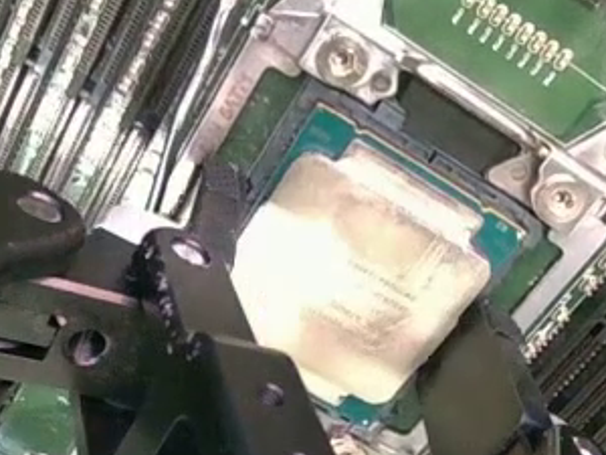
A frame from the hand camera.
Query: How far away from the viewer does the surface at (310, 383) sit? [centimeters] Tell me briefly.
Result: The distance from the camera to the surface at (310, 383) is 15.6cm.
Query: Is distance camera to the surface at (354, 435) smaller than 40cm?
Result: Yes.
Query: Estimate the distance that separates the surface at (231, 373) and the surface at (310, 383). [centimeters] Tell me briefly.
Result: Measured in 3D, the distance from the surface at (231, 373) to the surface at (310, 383) is 7.3cm.
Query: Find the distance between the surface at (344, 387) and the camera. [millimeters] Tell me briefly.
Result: The depth of the surface at (344, 387) is 156mm.
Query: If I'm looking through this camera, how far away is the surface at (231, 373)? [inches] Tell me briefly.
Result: From the lens, the surface at (231, 373) is about 3.3in away.
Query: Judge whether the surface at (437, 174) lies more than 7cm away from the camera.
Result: Yes.
